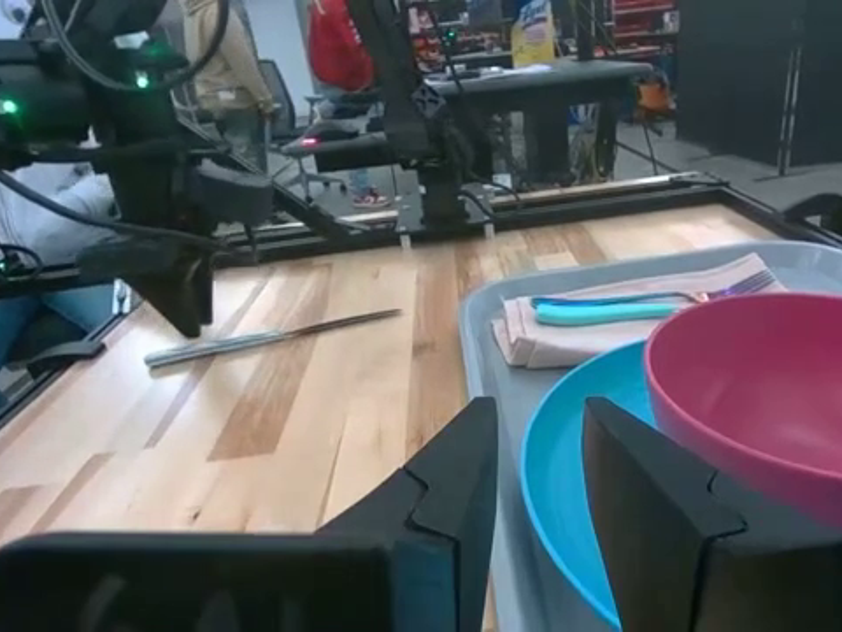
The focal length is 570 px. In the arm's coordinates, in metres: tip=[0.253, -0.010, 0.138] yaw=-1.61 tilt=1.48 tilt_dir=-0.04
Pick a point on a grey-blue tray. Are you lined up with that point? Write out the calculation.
Grey-blue tray: at (542, 606)
Spot straight below the gripper: below the image
Gap right in the image ≈ 0.004 m
Gap up in the image ≈ 0.074 m
Image right, in the arm's axes = (cos(yaw), sin(yaw)) = (cos(-1.61), sin(-1.61)) = (-0.039, -0.999)
Image up, in the arm's axes = (-sin(yaw), cos(yaw)) = (0.999, -0.039)
Move = gap right × image right + gap up × image up = 0.004 × (-0.039, -0.999) + 0.074 × (0.999, -0.039) = (0.074, -0.007) m
New position = tip + move = (0.253, -0.010) + (0.074, -0.007) = (0.327, -0.017) m
Length of the move = √(0.074² + (-0.007)²) = 0.074 m
Lined up (within 0.02 m)? 0.074 ≥ 0.02, so no
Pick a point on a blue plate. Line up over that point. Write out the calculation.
Blue plate: at (609, 376)
Spot straight below the gripper: below the image
Gap right in the image ≈ 0.060 m
Gap up in the image ≈ 0.219 m
Image right, in the arm's axes = (cos(yaw), sin(yaw)) = (cos(-1.61), sin(-1.61)) = (-0.039, -0.999)
Image up, in the arm's axes = (-sin(yaw), cos(yaw)) = (0.999, -0.039)
Move = gap right × image right + gap up × image up = 0.060 × (-0.039, -0.999) + 0.219 × (0.999, -0.039) = (0.216, -0.068) m
New position = tip + move = (0.253, -0.010) + (0.216, -0.068) = (0.469, -0.078) m
Length of the move = √(0.216² + (-0.068)²) = 0.226 m
Lined up before moving (within 0.02 m)? 0.226 ≥ 0.02, so no
